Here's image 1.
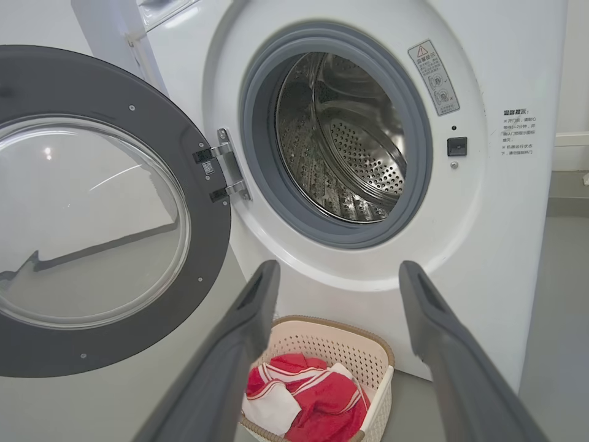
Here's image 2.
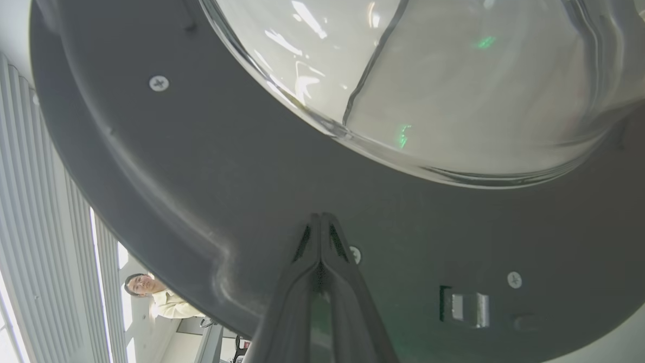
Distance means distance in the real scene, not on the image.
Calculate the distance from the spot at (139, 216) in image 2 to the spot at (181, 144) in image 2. 2.8 cm
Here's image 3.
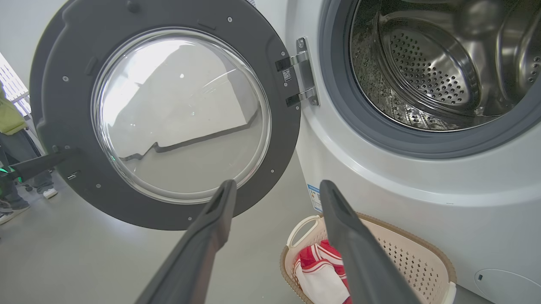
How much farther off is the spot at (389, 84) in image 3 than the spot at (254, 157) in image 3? 14.5 cm
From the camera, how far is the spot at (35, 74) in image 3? 26.9 cm
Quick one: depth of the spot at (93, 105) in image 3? 29.9 cm
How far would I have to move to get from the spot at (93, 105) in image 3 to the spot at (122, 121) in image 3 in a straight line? 4.2 cm
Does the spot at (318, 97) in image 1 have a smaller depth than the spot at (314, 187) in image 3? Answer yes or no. no
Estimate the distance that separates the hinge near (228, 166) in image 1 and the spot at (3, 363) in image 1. 40.4 cm
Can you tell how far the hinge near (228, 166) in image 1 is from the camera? 54.7 cm
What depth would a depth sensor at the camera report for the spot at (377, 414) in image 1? 39.6 cm
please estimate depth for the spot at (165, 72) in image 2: 9.6 cm
